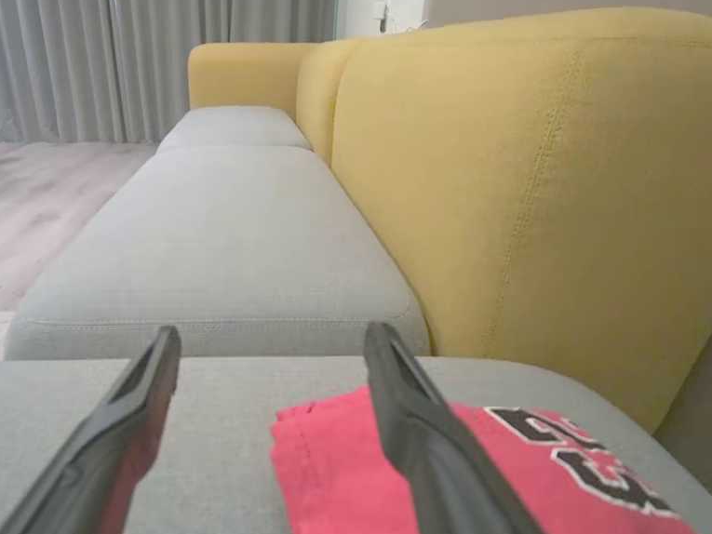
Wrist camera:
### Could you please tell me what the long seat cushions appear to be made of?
Woven fabric

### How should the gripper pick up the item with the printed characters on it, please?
Pinch a fold gently and lift

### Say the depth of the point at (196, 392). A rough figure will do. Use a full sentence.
Relative to the camera, the point at (196, 392) sits at a depth of 0.35 m.

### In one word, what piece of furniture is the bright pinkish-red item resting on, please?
Sofa

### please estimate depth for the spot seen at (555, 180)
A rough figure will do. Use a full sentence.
The distance between the camera and the spot seen at (555, 180) comes out to 0.49 m.

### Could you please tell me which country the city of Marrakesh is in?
Marrakesh is in Morocco.

